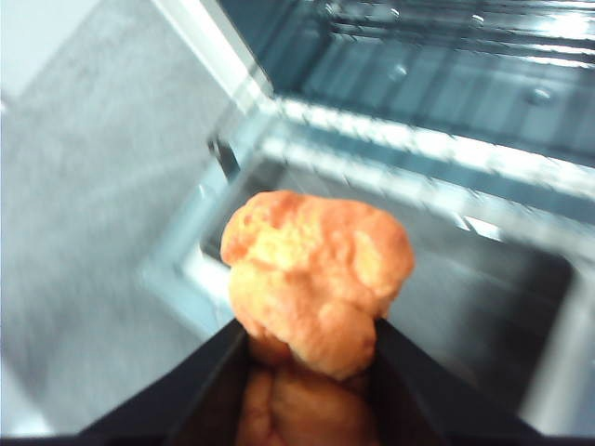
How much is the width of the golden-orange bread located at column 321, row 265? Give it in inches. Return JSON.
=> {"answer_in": 1.7}
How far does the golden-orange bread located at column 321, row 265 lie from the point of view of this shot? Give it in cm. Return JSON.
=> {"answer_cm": 9.8}
